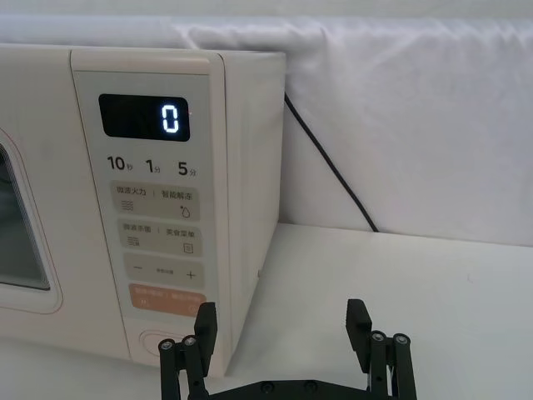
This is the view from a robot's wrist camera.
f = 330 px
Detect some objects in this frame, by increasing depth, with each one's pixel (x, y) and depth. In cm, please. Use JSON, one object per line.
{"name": "white microwave oven", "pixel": [139, 188], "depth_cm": 19.3}
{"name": "white satin cloth", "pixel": [430, 122], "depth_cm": 41.9}

